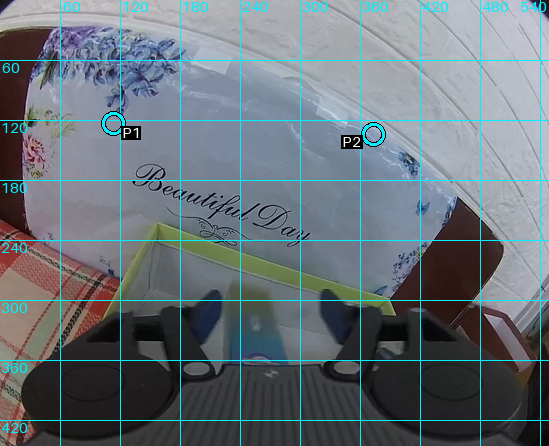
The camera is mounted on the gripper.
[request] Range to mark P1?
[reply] 17.5 centimeters
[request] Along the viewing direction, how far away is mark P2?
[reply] 20.5 centimeters
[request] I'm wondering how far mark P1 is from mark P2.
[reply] 23.1 centimeters
